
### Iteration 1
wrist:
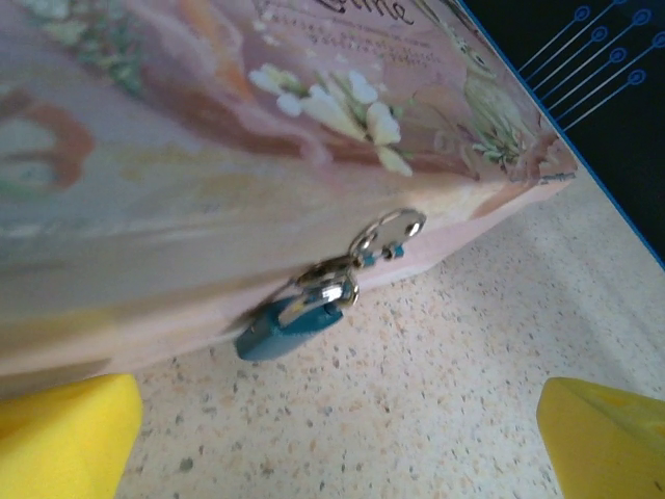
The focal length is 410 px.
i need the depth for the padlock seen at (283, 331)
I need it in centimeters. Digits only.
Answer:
10.8
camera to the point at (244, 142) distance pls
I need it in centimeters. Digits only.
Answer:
6.5
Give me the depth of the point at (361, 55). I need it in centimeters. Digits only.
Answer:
10.5
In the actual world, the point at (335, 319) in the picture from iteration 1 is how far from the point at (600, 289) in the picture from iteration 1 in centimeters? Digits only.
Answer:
31.1

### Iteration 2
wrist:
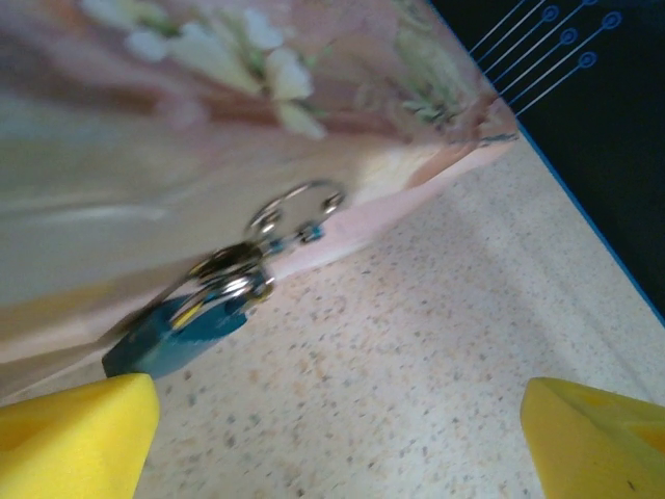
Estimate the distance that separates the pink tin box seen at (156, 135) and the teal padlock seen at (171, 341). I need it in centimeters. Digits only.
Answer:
5.1
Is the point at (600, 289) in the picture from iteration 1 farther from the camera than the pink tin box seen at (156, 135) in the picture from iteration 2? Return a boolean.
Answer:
True
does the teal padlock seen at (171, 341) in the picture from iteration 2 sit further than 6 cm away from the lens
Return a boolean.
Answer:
True
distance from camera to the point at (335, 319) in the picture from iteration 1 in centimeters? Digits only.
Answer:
11.2
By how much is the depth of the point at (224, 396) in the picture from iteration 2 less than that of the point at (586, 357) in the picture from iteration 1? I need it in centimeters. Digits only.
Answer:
13.9
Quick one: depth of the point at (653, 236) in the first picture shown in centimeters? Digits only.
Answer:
51.3
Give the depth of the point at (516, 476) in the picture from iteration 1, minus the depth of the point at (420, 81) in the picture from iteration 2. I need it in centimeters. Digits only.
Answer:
6.8
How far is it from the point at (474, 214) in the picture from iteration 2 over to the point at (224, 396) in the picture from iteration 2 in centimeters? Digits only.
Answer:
22.7
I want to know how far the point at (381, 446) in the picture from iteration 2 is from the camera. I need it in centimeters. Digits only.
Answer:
14.8
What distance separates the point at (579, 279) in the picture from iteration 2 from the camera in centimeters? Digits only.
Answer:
35.5
